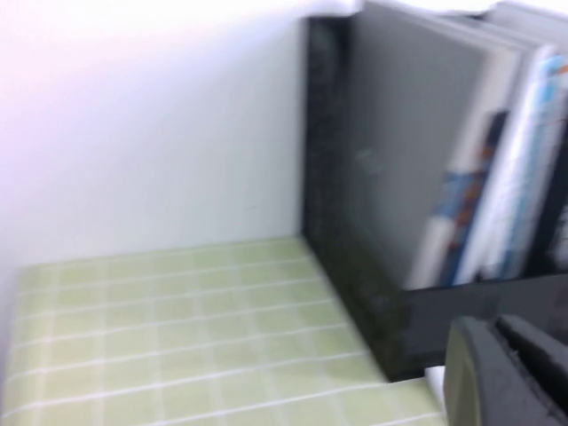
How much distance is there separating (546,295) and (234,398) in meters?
0.29

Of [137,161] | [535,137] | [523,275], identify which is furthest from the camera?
[137,161]

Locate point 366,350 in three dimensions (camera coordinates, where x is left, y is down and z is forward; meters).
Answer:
(-0.079, 0.131, 0.534)

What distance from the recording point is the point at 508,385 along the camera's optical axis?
8.6 cm

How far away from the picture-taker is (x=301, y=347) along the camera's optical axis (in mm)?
533

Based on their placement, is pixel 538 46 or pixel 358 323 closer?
pixel 538 46

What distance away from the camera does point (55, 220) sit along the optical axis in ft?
2.04

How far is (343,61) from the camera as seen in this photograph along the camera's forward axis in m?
0.58

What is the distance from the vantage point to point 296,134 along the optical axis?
656 millimetres

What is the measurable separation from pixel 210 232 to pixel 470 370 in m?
0.61

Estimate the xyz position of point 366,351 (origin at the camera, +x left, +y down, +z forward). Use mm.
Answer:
(-79, 131, 533)

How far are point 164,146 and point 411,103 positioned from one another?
287 millimetres

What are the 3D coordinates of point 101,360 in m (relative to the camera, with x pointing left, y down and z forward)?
(0.172, 0.133, 0.506)

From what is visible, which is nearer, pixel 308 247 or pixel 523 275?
pixel 523 275

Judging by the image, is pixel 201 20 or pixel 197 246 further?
pixel 197 246

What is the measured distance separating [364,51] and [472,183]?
0.655ft

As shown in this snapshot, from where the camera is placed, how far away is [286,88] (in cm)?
62.2

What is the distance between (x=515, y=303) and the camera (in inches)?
18.73

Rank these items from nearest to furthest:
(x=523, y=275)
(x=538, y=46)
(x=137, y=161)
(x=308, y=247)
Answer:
(x=538, y=46), (x=523, y=275), (x=137, y=161), (x=308, y=247)

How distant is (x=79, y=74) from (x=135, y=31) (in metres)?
0.07

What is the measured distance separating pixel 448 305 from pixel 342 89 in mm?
255

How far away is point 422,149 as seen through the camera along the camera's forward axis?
45.4 centimetres

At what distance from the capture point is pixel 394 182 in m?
0.50
